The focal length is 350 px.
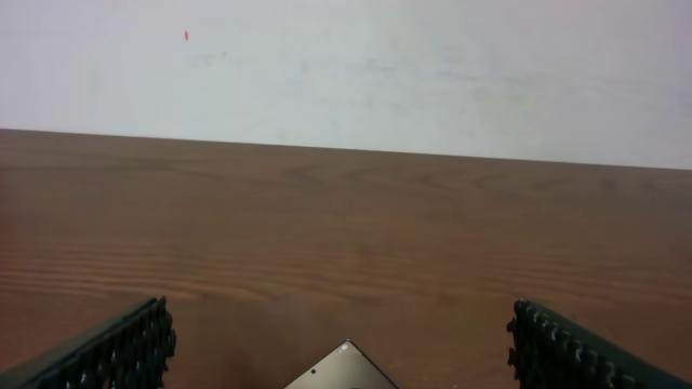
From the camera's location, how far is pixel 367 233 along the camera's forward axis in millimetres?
417

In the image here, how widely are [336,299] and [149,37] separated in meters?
0.493

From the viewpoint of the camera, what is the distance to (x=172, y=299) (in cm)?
30.6

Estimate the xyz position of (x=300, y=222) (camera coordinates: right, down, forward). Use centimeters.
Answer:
(-5.9, 3.3, 42.4)

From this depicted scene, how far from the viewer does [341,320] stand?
0.305 m

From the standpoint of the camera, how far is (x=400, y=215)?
1.496 ft

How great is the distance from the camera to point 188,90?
572 millimetres

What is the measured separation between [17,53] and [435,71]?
64.9cm

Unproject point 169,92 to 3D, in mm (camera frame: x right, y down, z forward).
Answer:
(-294, -168, 571)

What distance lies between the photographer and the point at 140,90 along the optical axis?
1.860 feet

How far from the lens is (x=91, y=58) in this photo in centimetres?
54.1

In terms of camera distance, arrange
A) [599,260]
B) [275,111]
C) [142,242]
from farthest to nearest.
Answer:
[275,111]
[599,260]
[142,242]

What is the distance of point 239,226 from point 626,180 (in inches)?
26.07

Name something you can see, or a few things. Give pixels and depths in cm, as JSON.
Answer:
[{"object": "phone", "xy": [345, 365], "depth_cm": 25.9}]

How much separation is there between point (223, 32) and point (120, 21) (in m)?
0.151

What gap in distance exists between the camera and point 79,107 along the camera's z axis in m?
0.572

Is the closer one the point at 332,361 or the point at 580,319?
the point at 332,361

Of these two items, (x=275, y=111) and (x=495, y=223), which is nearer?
(x=495, y=223)
